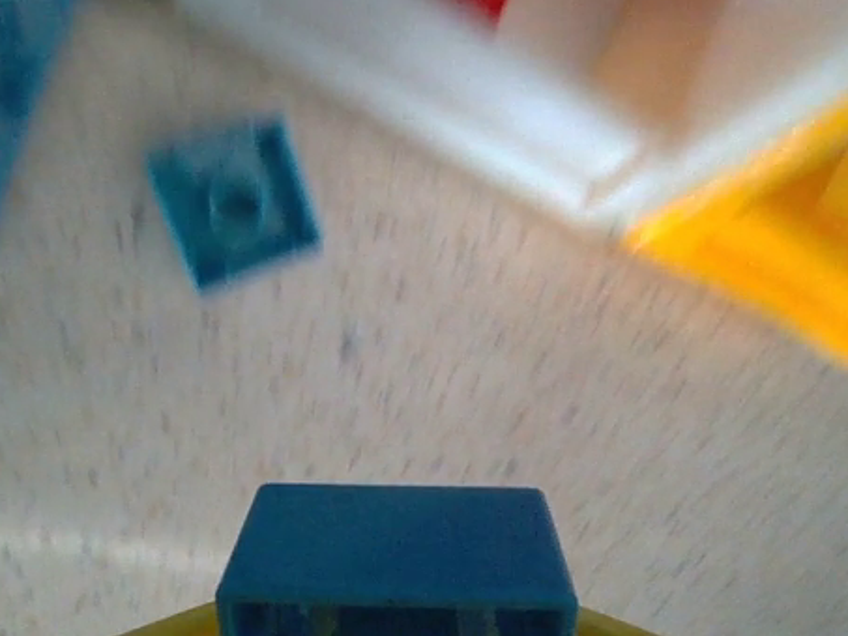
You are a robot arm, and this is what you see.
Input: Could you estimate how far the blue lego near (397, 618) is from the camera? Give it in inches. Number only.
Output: 2.8
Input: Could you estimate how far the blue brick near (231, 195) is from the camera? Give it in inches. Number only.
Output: 6.3
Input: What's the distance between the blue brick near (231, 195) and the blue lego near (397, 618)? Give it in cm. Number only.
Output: 11.5
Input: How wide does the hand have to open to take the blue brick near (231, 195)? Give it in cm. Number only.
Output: 3.1
